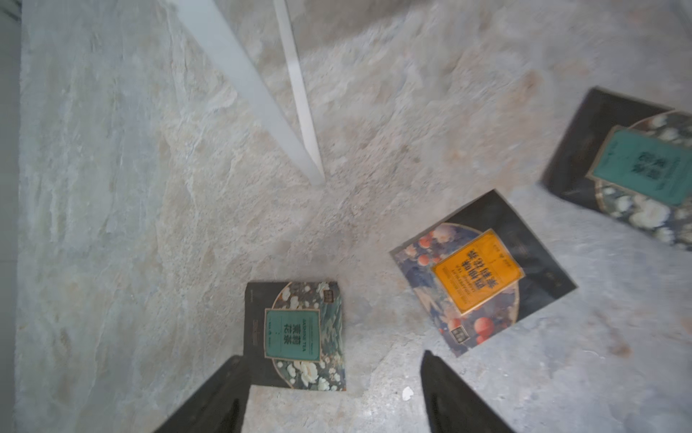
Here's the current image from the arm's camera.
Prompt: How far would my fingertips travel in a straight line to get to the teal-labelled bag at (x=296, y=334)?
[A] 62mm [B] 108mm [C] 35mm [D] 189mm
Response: B

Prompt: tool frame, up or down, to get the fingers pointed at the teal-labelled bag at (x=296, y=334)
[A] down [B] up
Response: A

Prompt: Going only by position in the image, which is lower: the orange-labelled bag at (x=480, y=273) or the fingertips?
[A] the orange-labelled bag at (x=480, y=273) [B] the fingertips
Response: B

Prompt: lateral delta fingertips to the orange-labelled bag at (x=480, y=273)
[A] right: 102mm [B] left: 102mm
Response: A

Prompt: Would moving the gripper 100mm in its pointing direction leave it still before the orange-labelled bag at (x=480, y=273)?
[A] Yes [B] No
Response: B

